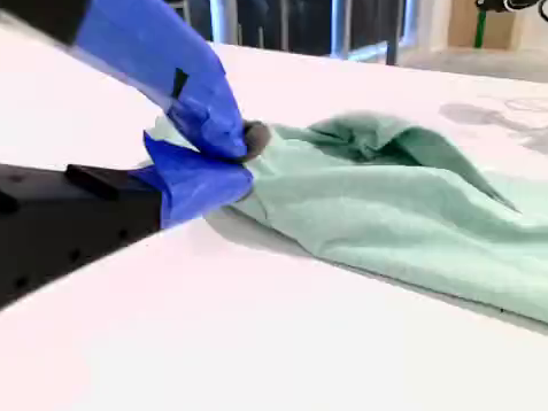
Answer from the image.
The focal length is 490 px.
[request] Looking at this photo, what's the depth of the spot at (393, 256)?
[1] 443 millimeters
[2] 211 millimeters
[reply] [2] 211 millimeters
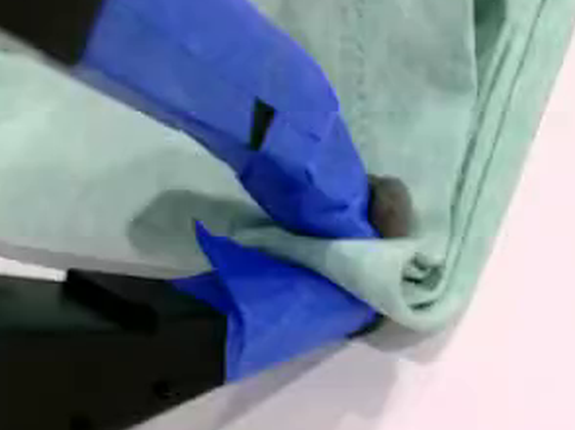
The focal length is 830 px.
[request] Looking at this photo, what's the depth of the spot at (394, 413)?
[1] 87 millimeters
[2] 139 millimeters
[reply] [2] 139 millimeters
